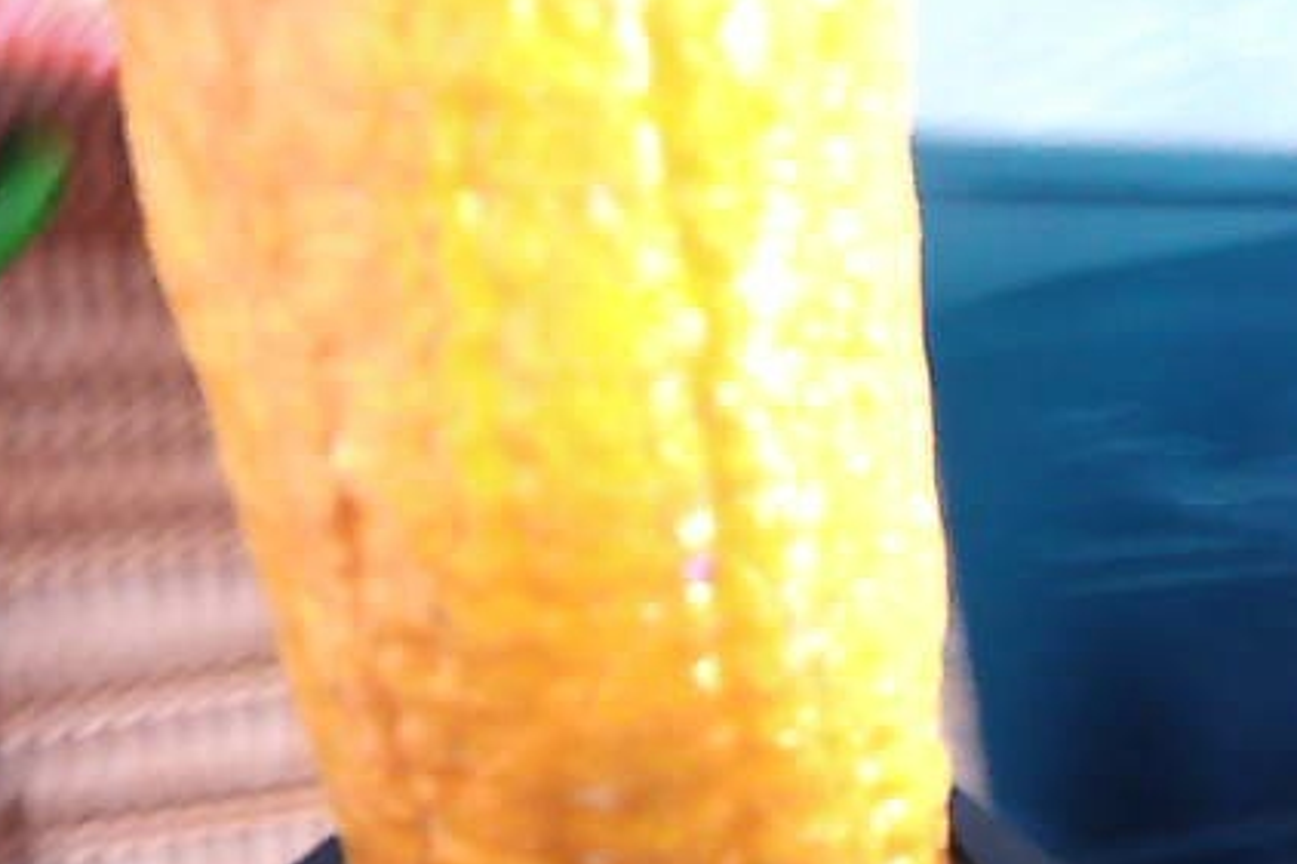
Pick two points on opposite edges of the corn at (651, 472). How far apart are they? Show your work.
Physical size ≈ 4.3 cm
Edge pixels: (232, 490), (932, 460)
Size in pixels = sqrt((932 - 232)^2 + (490 - 460)^2) = 701 px
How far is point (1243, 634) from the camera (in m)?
0.315
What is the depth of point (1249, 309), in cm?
32.7
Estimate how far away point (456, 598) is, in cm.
7.6
